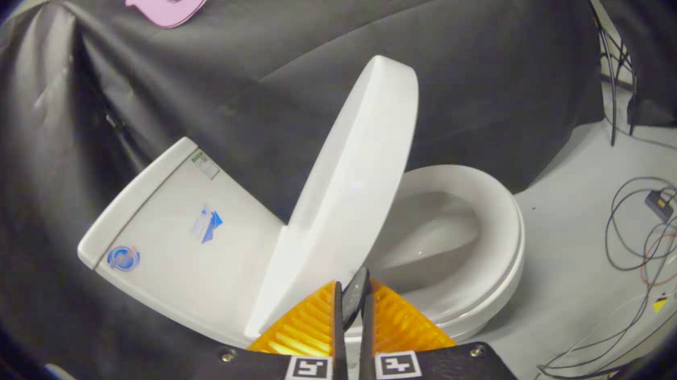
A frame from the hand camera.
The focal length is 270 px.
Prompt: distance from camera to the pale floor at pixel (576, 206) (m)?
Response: 0.509 m.

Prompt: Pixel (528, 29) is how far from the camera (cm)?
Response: 39.9 cm.

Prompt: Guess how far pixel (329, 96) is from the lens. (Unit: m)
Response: 0.649 m.

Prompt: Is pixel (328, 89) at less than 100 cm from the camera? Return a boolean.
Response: True

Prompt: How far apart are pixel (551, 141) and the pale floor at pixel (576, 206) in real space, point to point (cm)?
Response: 24.4 cm.

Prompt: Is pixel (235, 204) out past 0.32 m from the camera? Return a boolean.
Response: True

